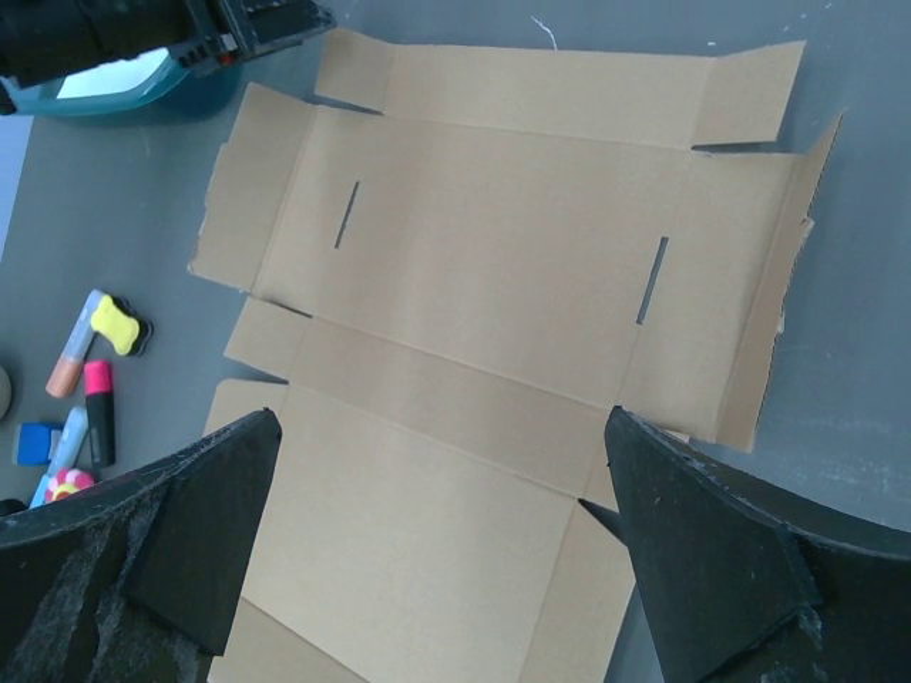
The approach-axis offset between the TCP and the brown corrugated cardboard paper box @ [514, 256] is 9 in.
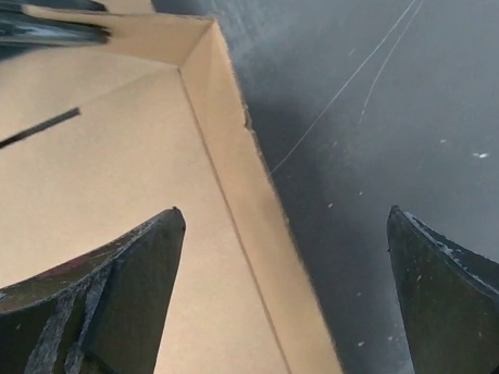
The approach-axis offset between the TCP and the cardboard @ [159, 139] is 3 in.
